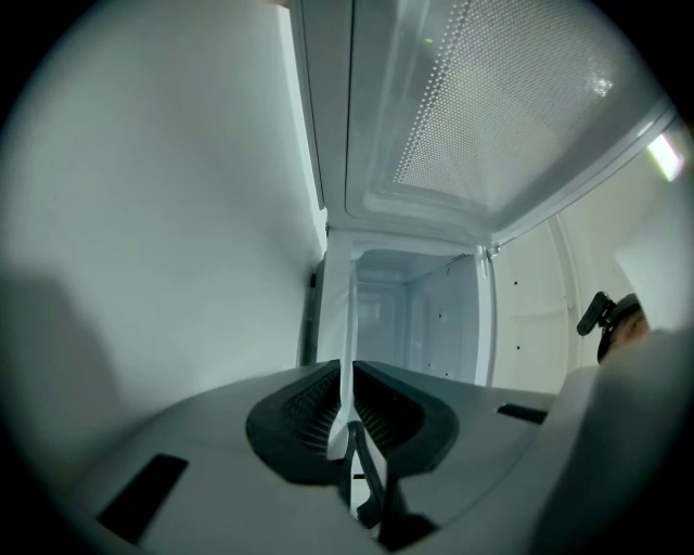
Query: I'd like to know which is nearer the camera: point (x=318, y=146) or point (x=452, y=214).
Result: point (x=318, y=146)
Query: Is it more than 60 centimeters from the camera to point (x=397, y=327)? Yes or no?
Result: No
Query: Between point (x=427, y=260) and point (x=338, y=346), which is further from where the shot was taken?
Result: point (x=427, y=260)
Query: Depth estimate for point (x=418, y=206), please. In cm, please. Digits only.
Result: 14.5
